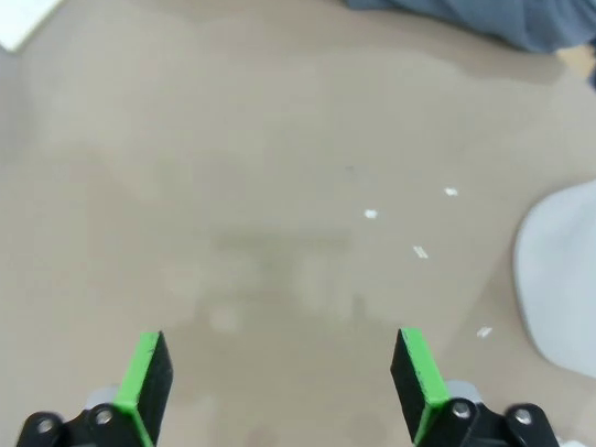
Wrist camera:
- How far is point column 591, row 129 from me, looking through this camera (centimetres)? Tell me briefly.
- That's 26.4 centimetres.
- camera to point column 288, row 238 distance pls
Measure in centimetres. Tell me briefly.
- Close to 24.0 centimetres.
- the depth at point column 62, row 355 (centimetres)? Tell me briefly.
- Around 22.5 centimetres.
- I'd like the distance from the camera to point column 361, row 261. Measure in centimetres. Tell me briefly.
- It's roughly 24.1 centimetres from the lens.
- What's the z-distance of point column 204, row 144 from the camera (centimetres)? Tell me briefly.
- Looks like 24.4 centimetres.
